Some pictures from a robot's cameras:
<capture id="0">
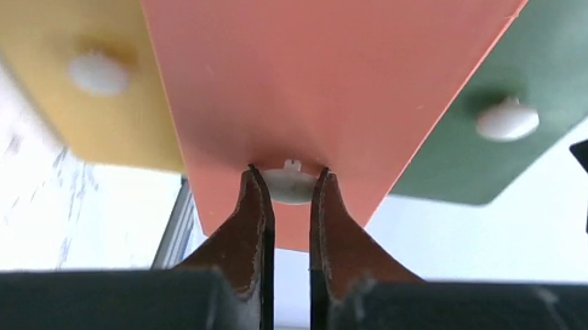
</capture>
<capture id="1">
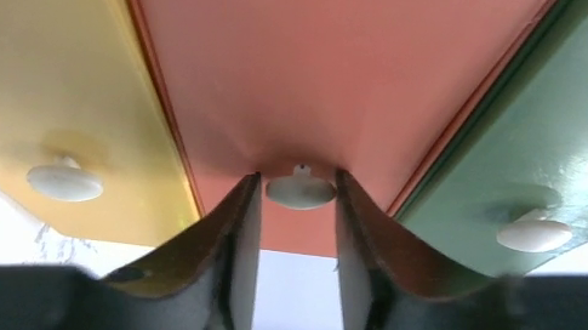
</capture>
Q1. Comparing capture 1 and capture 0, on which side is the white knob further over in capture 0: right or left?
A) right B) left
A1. A

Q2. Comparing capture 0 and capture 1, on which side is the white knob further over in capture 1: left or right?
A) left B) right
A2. A

